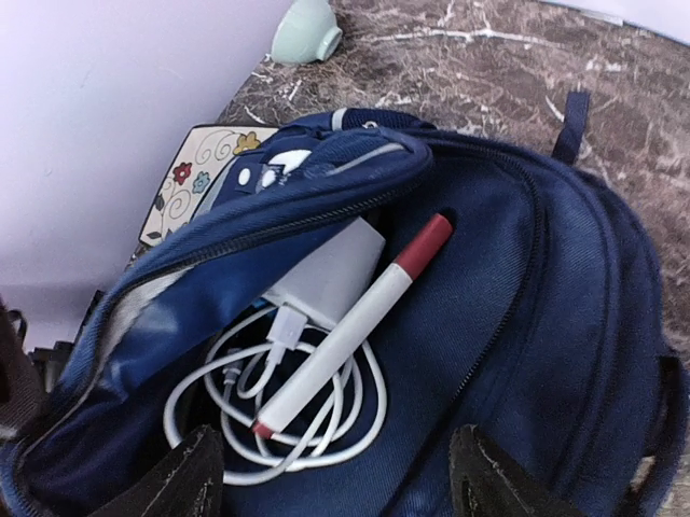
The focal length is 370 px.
Measuring sideways from the strap seen at (566, 150), which edge of the frame, left or right, could a ruler reach in the shortest distance? Answer: right
If the two vertical halves of the frame changed places, would the part of the bag seen at (525, 338) be found to the right of the centre line? Answer: no
If a right-to-left scan line sweeps across the photo, does it pass the gripper before or after the strap seen at (566, 150)? Answer: after
